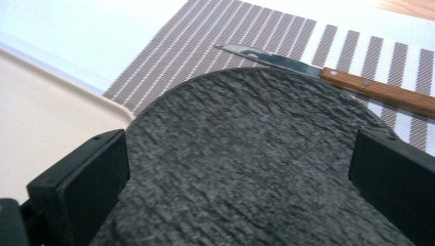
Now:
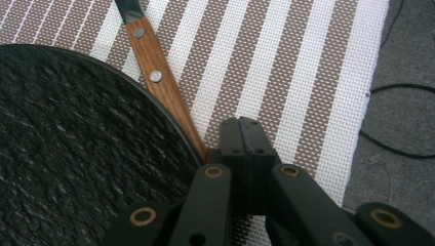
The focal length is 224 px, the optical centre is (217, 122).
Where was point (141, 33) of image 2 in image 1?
[335, 73]
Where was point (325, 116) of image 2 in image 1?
out of view
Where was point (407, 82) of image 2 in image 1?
out of view
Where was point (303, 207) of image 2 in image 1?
on the gripper
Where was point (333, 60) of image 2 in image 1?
out of view
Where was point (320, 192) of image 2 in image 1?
on the gripper
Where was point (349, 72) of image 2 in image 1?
out of view
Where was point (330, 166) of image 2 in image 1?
out of view
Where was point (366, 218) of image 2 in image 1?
on the gripper
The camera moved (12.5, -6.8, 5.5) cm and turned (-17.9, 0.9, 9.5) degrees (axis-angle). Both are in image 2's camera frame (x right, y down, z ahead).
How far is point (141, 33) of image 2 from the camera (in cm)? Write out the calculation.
Same point in image 1: (335, 73)
Lens distortion: small
Without the rotation = (335, 73) rotated by (17.9, -0.9, -9.5) degrees = (330, -30)
Parallax in x = 330 − 141 = 189 px
Pixels from centre = 330 − 217 = 113 px
Depth = (focal length × move right − pixels from centre × move ahead) / parallax = (224 × 12.5 − 113 × 5.5) / 189 = (2800 − 621.5) / 189 = 2178.5 / 189 = 11.5 cm
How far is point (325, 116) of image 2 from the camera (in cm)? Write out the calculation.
Same point in image 1: out of view, so can't triangulate
Estimated depth ≈ 11.1 cm
